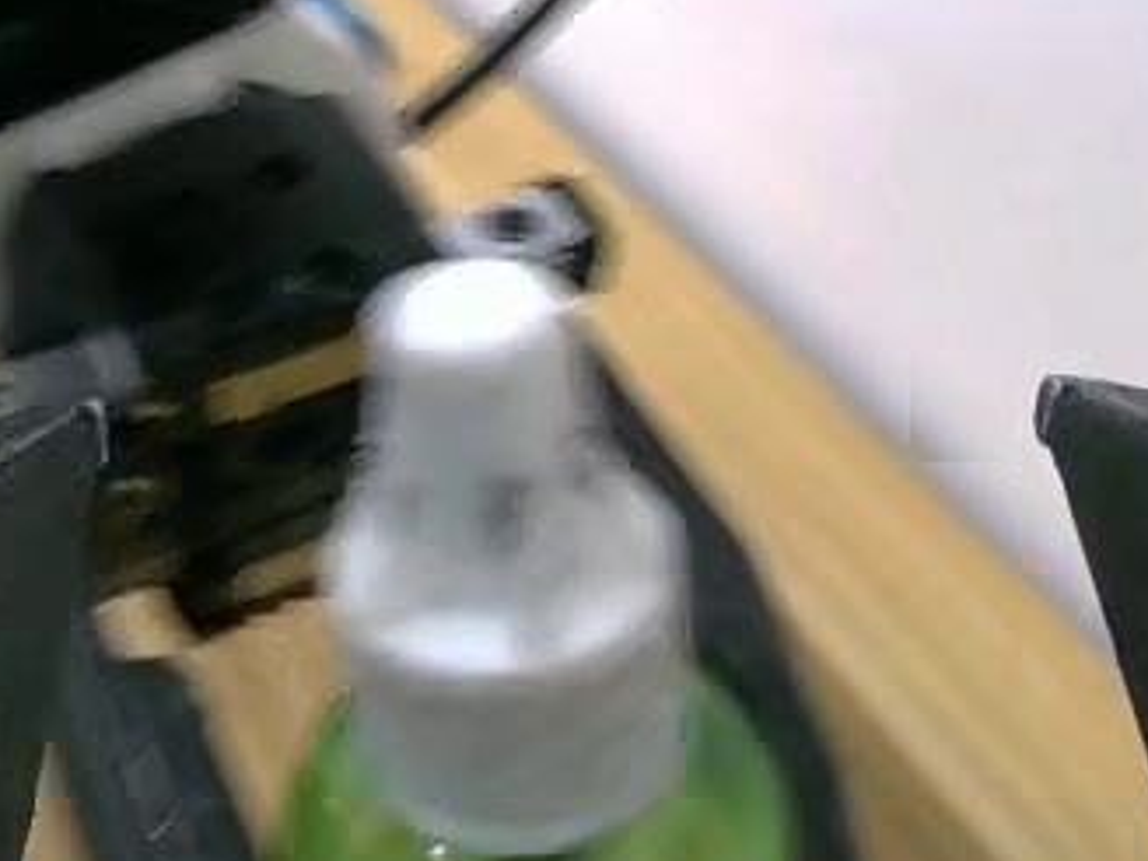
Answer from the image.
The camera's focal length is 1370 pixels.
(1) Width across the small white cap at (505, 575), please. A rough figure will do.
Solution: 3 cm
